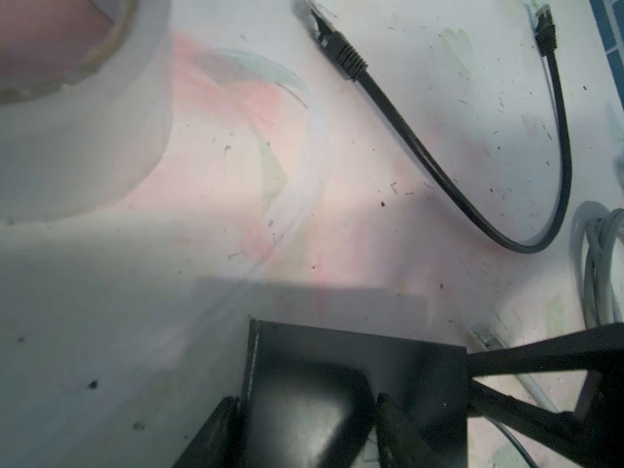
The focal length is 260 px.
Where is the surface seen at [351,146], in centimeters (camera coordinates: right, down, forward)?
(2.1, -4.4, 14.8)

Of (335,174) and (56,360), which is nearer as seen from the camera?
(56,360)

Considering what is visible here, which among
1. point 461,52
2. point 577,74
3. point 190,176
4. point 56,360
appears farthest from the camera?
point 577,74

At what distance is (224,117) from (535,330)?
25.1cm

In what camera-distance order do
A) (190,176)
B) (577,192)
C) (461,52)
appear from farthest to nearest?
1. (577,192)
2. (461,52)
3. (190,176)

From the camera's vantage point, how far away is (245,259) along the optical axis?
108 mm

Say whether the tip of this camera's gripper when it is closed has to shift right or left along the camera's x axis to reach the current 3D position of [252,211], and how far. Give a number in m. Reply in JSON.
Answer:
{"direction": "left", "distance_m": 0.023}

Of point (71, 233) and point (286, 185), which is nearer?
point (71, 233)

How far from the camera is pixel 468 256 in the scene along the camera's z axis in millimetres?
179

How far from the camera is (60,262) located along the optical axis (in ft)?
0.265

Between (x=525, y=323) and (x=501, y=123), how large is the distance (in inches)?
5.96

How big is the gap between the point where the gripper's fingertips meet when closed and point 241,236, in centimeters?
6.6

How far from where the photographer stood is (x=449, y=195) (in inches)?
6.70

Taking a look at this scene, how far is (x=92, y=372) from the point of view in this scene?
0.257 feet

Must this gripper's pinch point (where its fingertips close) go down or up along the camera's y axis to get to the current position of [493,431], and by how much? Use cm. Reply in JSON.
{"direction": "down", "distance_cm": 5.6}

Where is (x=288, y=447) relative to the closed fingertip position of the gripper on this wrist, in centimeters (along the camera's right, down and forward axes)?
(-0.4, 0.3, -1.5)

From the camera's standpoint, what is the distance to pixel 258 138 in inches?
4.84

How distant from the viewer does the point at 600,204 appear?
0.301 meters

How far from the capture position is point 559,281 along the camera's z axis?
230mm

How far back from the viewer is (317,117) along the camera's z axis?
5.57 inches

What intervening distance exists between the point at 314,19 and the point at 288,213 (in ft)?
0.353

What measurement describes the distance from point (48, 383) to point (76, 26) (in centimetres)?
11.4

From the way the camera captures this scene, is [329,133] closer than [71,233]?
No

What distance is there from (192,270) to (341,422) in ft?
0.239

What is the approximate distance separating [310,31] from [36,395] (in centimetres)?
18.5

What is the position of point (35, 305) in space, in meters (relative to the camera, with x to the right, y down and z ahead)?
(-0.085, 0.020, 0.076)

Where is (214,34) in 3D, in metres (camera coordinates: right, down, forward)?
(-0.044, -0.084, 0.124)
